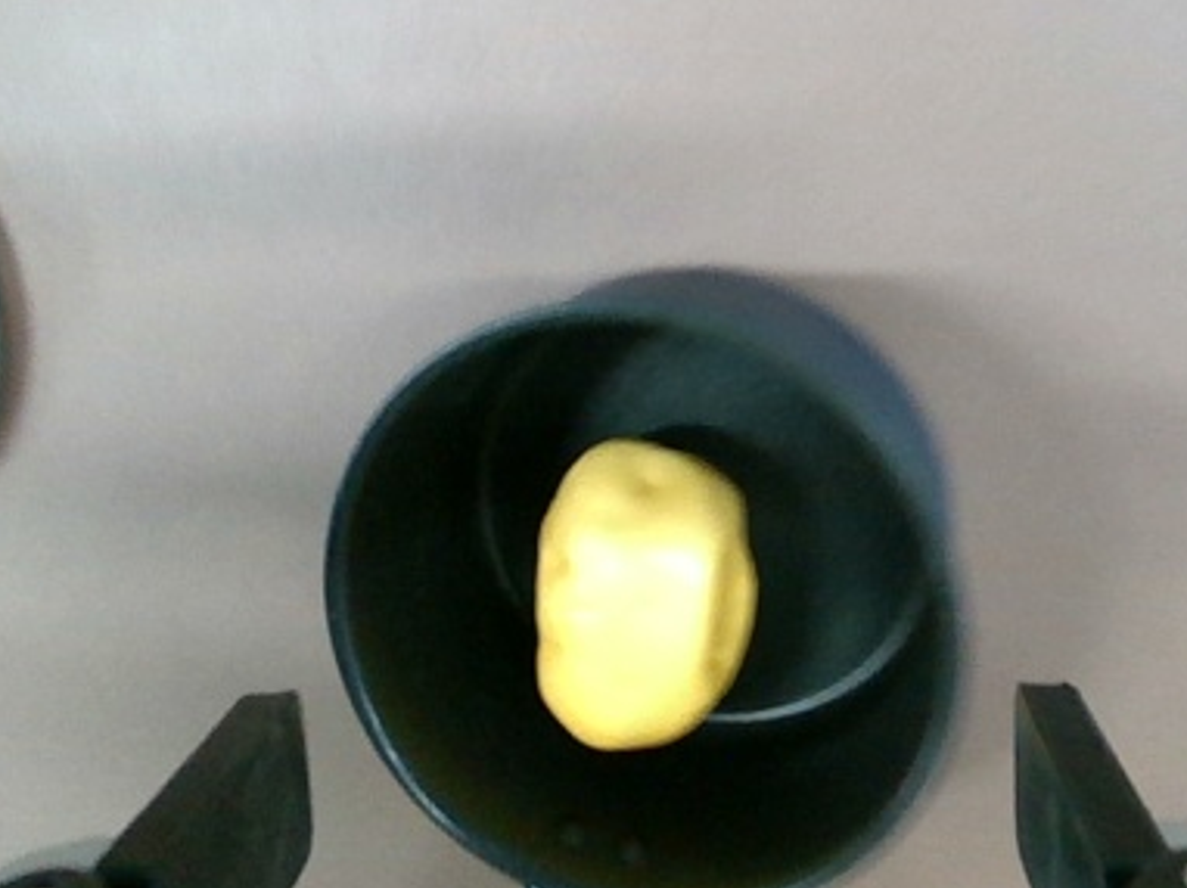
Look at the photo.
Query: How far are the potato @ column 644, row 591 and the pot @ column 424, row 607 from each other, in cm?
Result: 7.8cm
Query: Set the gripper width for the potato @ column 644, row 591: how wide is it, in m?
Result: 0.066m
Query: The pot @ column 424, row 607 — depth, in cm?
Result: 35.8cm
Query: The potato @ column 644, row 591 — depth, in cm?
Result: 32.4cm
